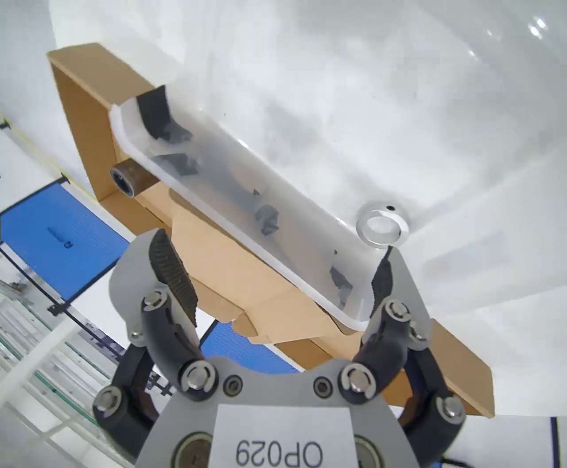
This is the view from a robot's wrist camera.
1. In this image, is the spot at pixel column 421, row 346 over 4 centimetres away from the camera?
Yes
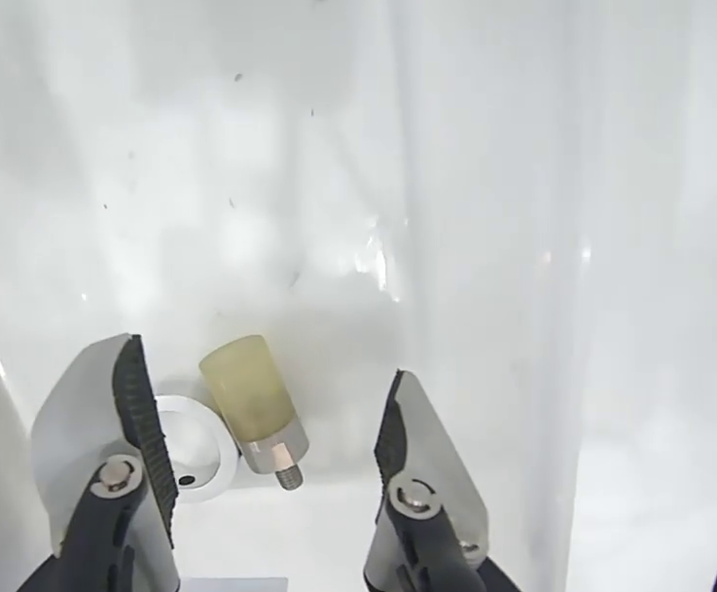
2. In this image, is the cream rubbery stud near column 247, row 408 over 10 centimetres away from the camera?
Yes
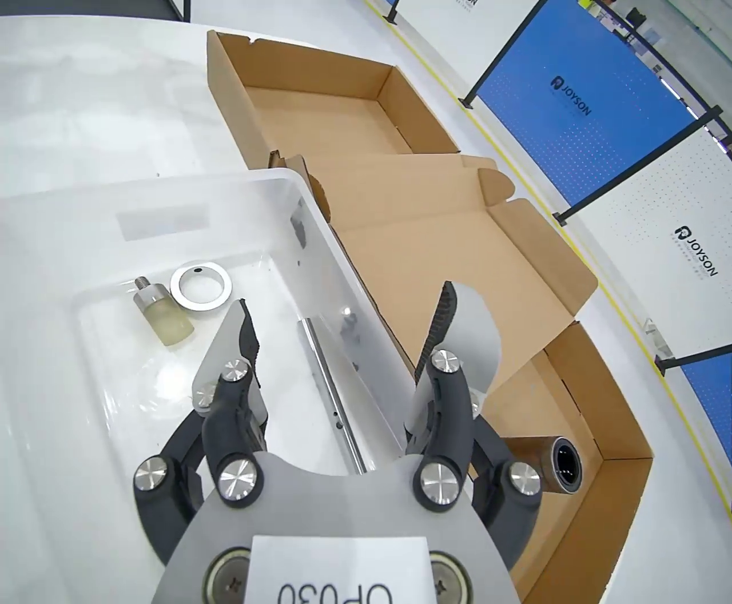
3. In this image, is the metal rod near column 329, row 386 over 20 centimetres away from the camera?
Yes
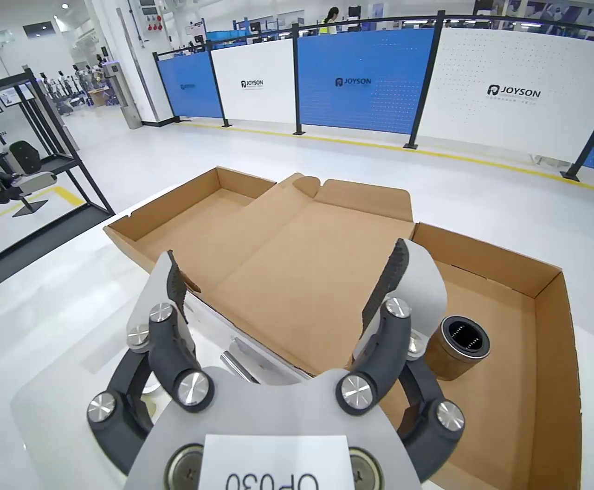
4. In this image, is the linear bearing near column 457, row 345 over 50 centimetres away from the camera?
No
